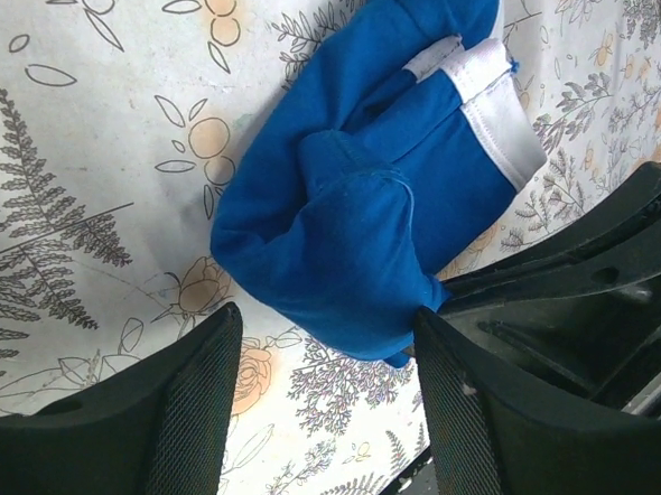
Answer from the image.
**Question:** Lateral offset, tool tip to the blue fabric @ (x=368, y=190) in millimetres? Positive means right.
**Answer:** +11

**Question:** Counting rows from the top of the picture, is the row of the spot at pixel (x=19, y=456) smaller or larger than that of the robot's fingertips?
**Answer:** larger

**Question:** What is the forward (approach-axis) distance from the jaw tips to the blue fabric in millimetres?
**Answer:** 14

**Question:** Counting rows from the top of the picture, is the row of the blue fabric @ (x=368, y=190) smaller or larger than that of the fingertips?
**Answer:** smaller

